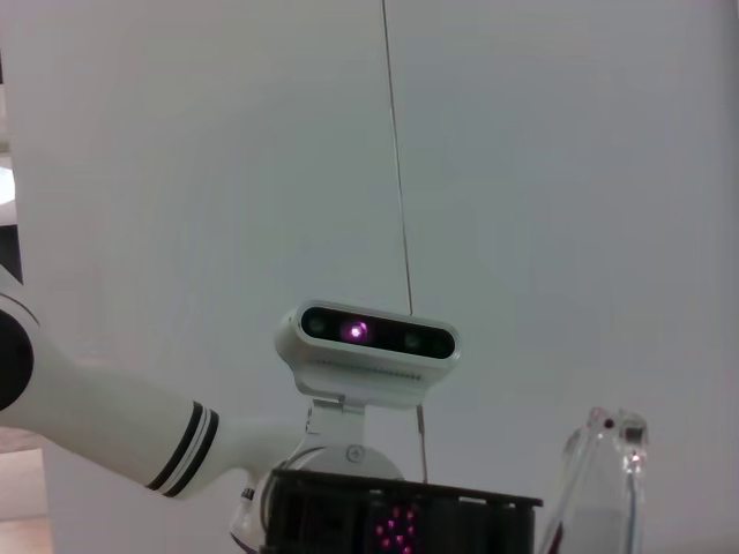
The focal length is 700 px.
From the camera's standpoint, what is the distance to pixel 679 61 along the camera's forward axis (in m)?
0.69

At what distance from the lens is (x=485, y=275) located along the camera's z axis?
712 mm

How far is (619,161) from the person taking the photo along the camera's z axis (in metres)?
0.70

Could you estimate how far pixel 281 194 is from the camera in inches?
27.75

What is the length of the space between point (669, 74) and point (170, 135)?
0.49m

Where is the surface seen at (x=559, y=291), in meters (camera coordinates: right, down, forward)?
(0.186, 0.013, 0.714)

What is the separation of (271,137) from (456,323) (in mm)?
265

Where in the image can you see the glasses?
(601, 486)

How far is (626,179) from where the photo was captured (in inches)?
27.58

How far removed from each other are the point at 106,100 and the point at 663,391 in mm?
634

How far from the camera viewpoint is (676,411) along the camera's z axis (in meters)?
0.72

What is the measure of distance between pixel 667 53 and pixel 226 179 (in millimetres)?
449

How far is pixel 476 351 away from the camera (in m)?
0.72

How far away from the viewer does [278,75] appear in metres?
0.70

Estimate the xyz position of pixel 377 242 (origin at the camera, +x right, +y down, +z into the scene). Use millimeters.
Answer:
(0, -36, 708)
